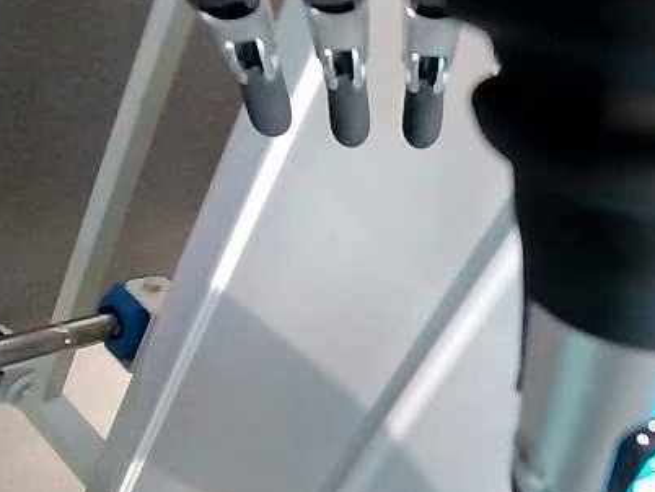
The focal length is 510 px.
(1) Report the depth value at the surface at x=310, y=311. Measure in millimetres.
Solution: 261 mm.
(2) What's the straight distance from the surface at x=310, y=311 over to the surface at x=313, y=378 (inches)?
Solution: 1.4 in.
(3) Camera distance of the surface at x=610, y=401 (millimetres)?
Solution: 70 mm.
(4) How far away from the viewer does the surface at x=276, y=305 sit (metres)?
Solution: 0.273 m.
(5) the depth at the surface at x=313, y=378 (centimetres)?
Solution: 25.9 cm.
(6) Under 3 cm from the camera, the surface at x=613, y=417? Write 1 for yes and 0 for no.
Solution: 0
